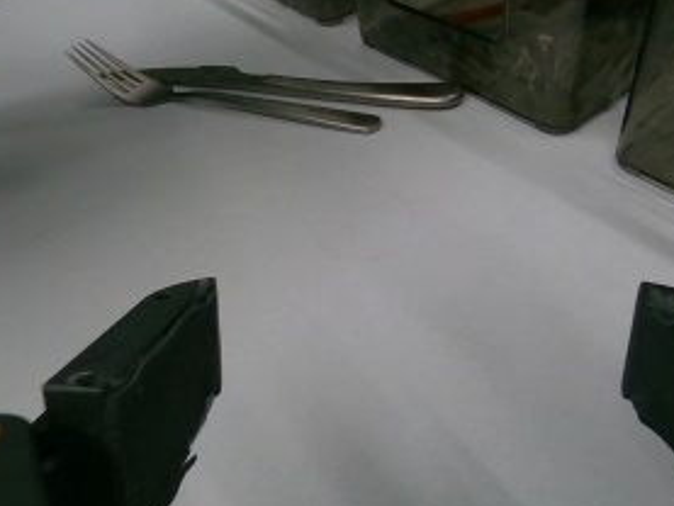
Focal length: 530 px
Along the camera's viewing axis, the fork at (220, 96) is 29.5cm out.
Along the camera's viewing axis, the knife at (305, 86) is 28.2cm out.
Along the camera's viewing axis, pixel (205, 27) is 37.1cm out.
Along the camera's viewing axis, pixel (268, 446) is 15.2cm out.
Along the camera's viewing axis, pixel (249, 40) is 34.8cm out.
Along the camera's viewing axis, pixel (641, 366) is 8.6cm out.
